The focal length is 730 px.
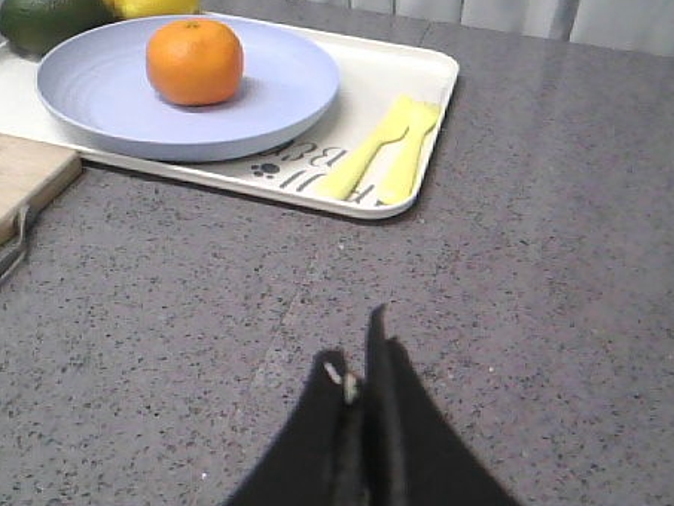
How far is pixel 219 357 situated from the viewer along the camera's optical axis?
37.4 centimetres

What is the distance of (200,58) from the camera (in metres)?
0.520

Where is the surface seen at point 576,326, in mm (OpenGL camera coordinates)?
(132, -40, -407)

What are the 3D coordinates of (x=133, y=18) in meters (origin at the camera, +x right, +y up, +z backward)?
(-0.178, 0.204, -0.633)

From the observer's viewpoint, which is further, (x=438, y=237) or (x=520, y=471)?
(x=438, y=237)

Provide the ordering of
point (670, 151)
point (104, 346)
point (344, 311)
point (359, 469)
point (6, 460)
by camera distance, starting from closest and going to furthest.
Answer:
point (359, 469), point (6, 460), point (104, 346), point (344, 311), point (670, 151)

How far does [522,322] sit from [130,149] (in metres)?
0.270

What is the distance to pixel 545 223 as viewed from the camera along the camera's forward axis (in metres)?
0.480

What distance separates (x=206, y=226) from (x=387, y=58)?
0.949 ft

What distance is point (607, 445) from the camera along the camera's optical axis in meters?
0.348

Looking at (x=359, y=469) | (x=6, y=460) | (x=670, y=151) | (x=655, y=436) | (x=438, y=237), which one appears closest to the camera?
(x=359, y=469)

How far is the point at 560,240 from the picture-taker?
1.535ft

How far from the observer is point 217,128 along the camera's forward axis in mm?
535

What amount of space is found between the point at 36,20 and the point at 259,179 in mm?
250

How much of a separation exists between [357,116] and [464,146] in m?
0.088

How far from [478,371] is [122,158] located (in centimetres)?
27.0

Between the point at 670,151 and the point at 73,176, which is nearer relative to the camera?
the point at 73,176

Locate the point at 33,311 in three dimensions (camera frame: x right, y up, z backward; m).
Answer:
(-0.159, -0.030, -0.393)

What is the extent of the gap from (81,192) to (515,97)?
36.4 centimetres

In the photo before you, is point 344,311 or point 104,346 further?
point 344,311

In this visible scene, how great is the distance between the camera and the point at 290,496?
0.250 feet

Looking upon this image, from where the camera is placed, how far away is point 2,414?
13.51 inches

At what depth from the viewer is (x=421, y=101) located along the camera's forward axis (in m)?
0.584
